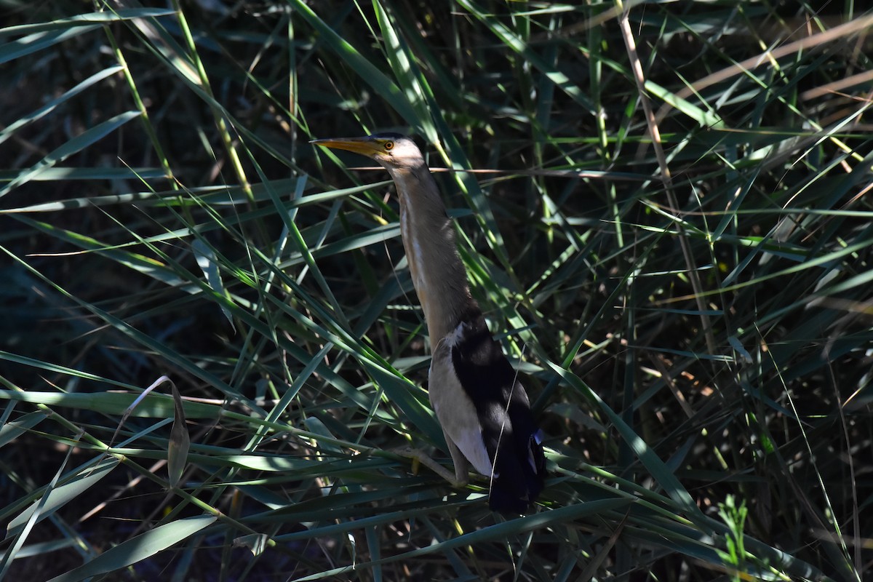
What's the distance to the bird at (460, 338) from the camera position? (Unit: cm) A rough figure will do.
Answer: About 110 cm from the camera.
